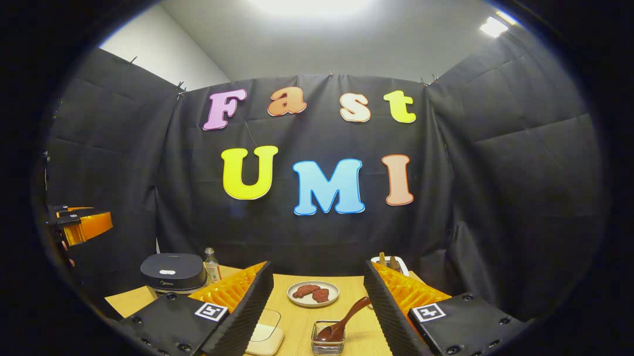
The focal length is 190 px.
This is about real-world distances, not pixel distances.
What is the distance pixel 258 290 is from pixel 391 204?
0.913m

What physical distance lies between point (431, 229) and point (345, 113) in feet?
2.932

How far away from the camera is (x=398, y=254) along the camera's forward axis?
2.812 feet

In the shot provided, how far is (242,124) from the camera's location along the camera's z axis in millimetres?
1040

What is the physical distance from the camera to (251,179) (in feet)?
3.188

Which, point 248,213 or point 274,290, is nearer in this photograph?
point 274,290

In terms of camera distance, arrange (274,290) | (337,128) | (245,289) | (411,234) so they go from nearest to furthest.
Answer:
(245,289) < (274,290) < (411,234) < (337,128)

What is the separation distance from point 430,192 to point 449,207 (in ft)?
0.515

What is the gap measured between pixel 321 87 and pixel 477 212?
124.9 cm

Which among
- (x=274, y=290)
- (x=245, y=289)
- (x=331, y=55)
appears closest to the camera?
(x=245, y=289)

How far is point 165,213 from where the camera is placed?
2.978 ft

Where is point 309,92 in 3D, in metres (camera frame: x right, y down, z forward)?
(-0.047, -0.625, 1.099)

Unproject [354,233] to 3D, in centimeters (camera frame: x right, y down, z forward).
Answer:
(18.5, 31.5, 89.3)

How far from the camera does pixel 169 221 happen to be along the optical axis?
35.59 inches

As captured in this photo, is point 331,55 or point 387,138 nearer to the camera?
point 387,138

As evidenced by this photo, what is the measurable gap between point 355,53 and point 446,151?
1.963 meters

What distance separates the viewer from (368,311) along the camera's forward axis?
0.459 metres

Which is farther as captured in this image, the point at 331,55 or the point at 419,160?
the point at 331,55

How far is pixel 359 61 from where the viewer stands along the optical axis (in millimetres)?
2055

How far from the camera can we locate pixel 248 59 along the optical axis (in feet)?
6.640

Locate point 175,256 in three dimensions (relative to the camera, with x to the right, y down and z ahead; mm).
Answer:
(-510, 310, 478)

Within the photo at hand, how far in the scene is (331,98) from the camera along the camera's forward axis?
1082 mm

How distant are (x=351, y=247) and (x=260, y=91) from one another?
4.003 ft
